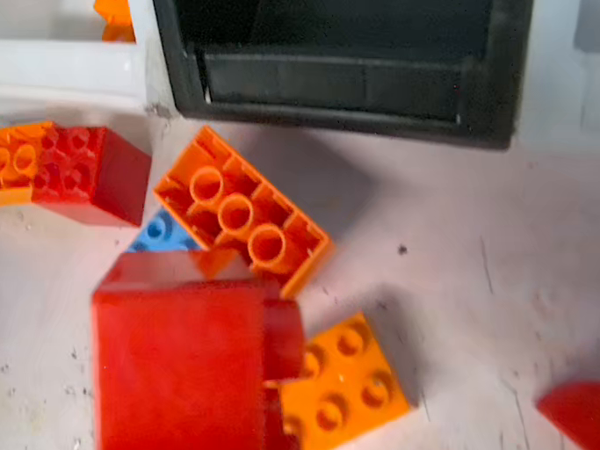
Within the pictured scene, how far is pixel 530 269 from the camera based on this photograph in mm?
216

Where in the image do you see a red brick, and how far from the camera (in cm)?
(179,439), 6.7 cm

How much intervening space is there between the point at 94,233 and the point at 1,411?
88 millimetres

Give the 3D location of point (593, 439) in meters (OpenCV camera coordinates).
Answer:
(0.072, 0.050, 0.172)

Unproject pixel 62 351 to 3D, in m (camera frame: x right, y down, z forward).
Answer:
(-0.109, 0.054, 0.259)

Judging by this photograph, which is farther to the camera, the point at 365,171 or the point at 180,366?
the point at 365,171

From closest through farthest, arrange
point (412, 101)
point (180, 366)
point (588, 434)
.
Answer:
point (180, 366) → point (588, 434) → point (412, 101)

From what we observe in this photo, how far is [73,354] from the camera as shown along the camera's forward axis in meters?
0.256

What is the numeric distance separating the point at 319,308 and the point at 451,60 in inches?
3.74

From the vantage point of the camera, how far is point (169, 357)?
2.61 inches

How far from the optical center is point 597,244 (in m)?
0.212

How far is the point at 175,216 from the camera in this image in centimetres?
21.3

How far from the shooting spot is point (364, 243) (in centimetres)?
23.2

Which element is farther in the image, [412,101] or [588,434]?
[412,101]

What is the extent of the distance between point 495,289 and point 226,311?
0.546 feet

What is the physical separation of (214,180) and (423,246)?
0.078 m

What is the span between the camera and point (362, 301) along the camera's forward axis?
22.8 cm

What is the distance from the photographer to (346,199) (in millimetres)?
238
